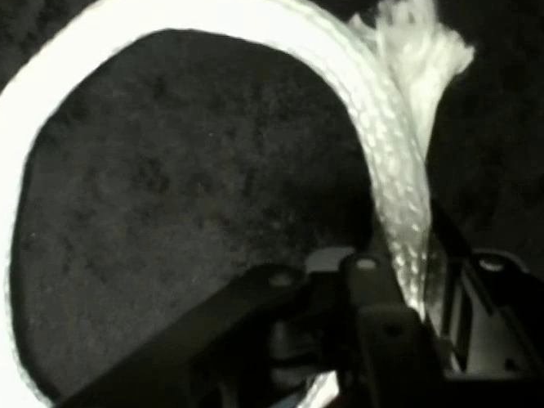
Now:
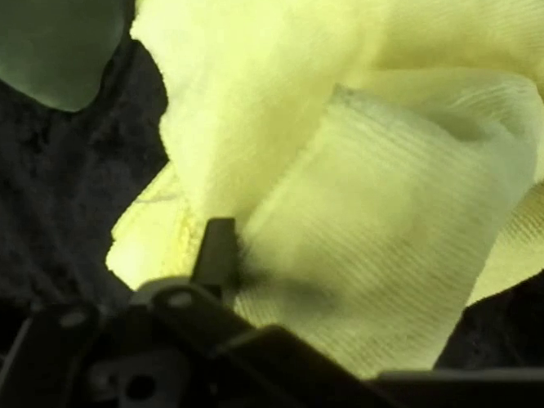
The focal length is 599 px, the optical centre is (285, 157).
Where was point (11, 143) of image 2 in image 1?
out of view
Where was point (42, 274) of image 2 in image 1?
out of view
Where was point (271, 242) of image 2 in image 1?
out of view
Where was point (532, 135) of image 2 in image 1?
out of view
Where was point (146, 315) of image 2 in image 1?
on the gripper
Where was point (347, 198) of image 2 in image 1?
out of view
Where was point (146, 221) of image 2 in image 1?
out of view
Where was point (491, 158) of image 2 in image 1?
out of view
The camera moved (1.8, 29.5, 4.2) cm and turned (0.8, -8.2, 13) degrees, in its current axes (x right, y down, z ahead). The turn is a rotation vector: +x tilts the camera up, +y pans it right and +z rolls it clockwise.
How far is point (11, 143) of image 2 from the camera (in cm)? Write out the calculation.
In image 1: out of view, so can't triangulate
Depth ≈ 24.9 cm
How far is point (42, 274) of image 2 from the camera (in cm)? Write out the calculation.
In image 1: out of view, so can't triangulate
Depth ≈ 26.6 cm
